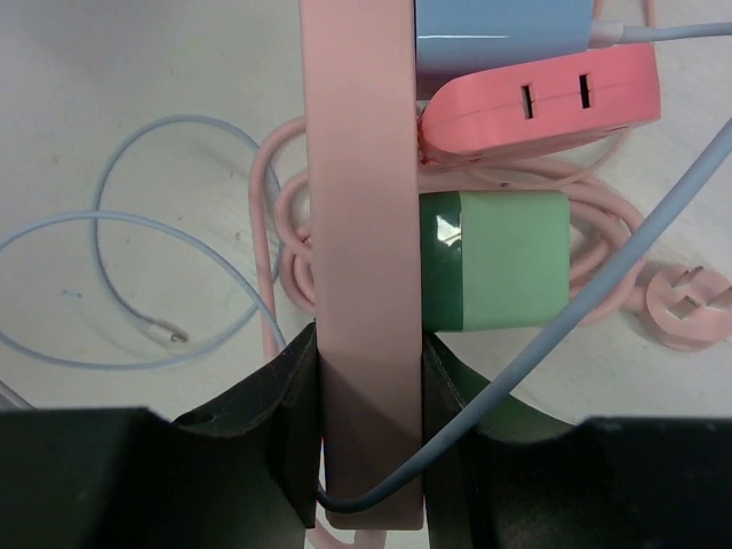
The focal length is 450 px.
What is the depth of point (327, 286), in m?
0.118
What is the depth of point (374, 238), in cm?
11.6
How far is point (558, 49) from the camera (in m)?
0.115
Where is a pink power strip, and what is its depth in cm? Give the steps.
Location: (550, 105)
Edges: (419, 130), (659, 85)
Apparent size = sqrt((659 - 419)^2 + (130 - 85)^2) = 244 px
Actual size ≈ 5.7 cm
Depth = focal length * actual size / apparent size = 450 * 5.7 / 244 = 10.5 cm
